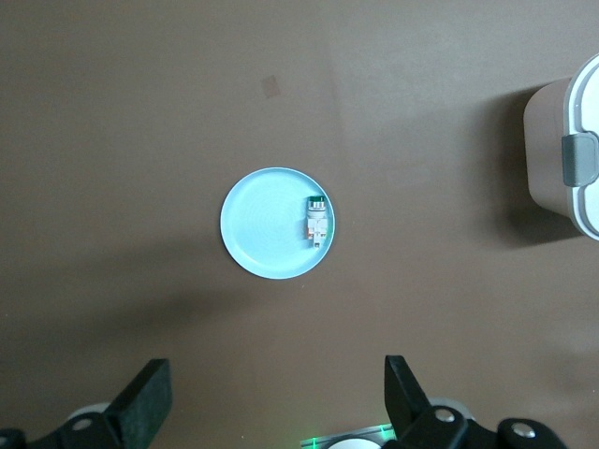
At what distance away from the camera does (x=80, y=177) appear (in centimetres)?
58.2

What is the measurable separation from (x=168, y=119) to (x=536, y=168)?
1.869 feet

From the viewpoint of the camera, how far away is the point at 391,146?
57.9 cm

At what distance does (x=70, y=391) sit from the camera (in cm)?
66.6

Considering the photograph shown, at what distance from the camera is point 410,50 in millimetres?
548

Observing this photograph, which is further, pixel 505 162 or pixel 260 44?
pixel 505 162

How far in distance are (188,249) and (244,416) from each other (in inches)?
13.41

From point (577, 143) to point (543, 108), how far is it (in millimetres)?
93

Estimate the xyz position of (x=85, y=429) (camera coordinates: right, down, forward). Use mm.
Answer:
(-61, 56, 100)

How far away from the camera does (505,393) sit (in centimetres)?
67.9

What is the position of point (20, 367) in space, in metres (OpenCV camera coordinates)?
(-0.513, 0.252, 0.653)

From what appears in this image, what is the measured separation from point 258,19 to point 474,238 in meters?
0.492

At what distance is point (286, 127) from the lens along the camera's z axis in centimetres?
57.1

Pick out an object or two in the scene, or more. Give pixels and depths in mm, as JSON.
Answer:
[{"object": "single latch", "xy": [566, 154], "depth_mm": 446}]

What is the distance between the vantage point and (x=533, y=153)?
54.6cm

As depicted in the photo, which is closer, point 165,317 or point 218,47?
point 218,47

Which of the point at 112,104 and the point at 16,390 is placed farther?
the point at 16,390

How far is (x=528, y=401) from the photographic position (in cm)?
68.4
